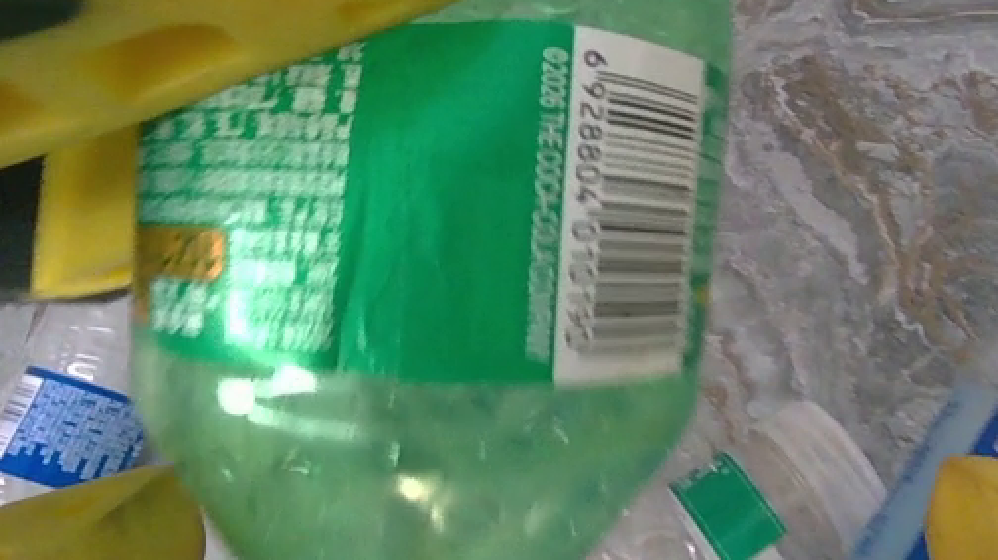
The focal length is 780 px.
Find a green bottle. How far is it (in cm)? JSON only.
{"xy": [424, 246], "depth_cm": 6.4}
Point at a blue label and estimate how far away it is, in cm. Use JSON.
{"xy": [68, 430], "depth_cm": 31.1}
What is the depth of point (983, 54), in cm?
30.1
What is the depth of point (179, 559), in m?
0.089
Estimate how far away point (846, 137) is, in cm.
30.5
